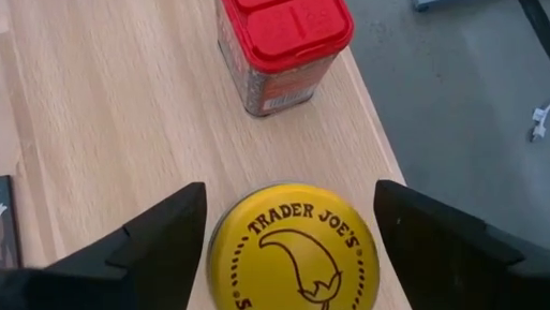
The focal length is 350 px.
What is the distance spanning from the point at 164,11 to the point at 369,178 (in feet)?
0.554

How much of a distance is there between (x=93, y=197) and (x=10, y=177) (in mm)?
202

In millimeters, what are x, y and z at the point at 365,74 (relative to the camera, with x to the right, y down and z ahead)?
(286, -257, 1124)

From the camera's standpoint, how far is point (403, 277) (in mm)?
94

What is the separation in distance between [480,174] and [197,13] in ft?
3.701

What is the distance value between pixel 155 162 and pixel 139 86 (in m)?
0.049

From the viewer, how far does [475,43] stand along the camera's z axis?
3.847 feet

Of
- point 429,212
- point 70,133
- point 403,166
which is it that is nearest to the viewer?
point 429,212

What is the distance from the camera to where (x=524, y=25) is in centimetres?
119.9

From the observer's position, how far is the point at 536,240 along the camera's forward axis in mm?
1093

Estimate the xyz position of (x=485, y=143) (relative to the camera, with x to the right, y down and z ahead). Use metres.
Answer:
(0.657, -0.038, 1.125)

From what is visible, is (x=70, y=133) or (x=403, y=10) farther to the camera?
(x=403, y=10)

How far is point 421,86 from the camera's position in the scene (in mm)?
1135

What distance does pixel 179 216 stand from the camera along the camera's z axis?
80 millimetres

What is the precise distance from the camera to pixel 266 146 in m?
0.215

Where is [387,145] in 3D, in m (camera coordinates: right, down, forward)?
(0.071, -0.006, 0.224)

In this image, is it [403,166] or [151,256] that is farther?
[403,166]

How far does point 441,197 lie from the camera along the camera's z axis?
1.089m

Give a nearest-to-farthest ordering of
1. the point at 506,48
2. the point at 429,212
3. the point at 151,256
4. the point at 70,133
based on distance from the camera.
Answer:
the point at 151,256, the point at 429,212, the point at 70,133, the point at 506,48

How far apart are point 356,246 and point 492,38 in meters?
1.361

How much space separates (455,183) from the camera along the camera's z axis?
43.24 inches

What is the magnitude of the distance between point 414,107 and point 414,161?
0.560ft

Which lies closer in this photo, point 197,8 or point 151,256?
point 151,256
